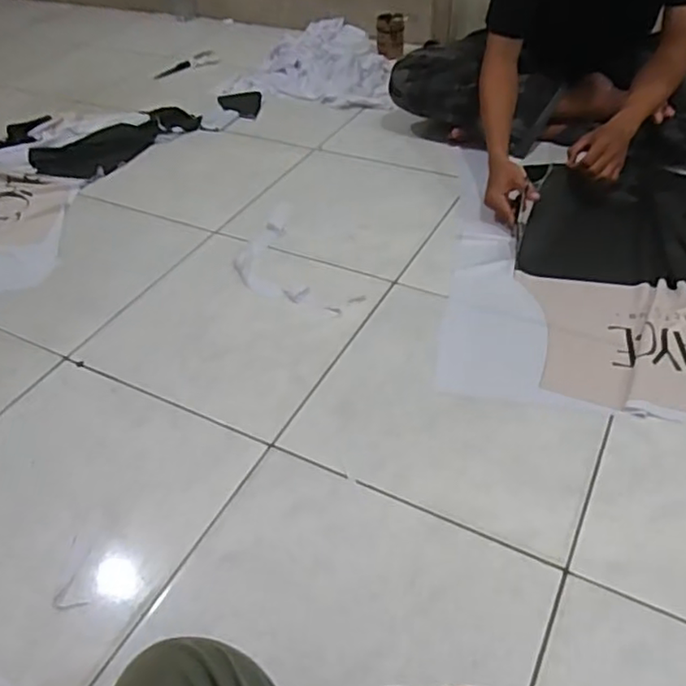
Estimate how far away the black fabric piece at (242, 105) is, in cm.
167.4
